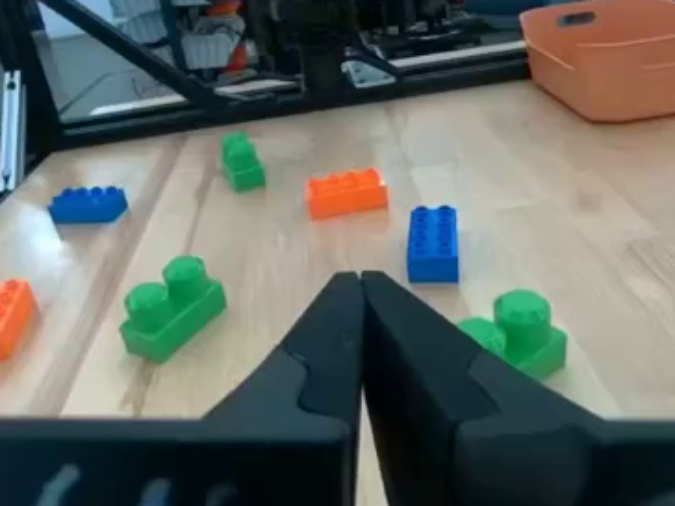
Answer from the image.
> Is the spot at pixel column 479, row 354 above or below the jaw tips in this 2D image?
The spot at pixel column 479, row 354 appears below the jaw tips in the 2D image.
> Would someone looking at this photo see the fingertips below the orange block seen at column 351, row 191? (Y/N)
Y.
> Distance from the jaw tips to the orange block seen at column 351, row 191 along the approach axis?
Something like 35.0 centimetres.
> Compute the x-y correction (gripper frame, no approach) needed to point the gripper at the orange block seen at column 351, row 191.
Shift 3.1 centimetres to the right and 11.0 centimetres down.
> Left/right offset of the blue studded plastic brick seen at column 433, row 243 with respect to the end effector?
Best guess: 7.5 centimetres to the right.
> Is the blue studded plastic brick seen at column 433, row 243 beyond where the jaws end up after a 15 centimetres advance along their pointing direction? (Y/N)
Y
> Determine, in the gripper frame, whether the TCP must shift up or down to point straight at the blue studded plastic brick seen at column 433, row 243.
Go down.
